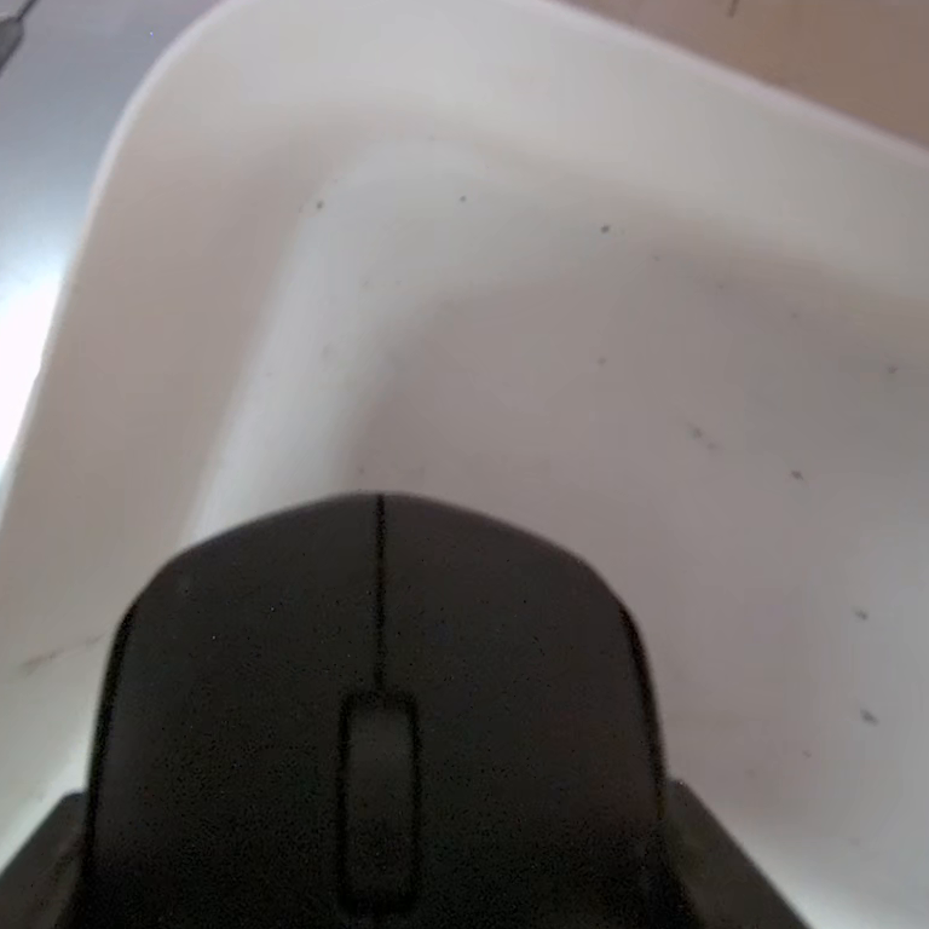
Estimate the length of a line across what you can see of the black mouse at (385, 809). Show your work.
Actual span ≈ 5.1 cm
Edge pixels: (87, 809), (662, 809)
Span in pixels = 662 - 87 = 575 px
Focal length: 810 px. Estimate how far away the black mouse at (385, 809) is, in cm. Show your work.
Distance from the camera = focal length · actual span / span in pixels = 810 · 5.1 / 575 = 7.2 cm
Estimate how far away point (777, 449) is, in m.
0.106
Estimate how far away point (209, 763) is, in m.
0.070
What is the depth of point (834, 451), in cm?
10.5
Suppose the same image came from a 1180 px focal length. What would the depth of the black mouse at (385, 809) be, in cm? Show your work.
Distance from the camera = focal length · actual span / span in pixels = 1180 · 5.1 / 575 = 10.5 cm
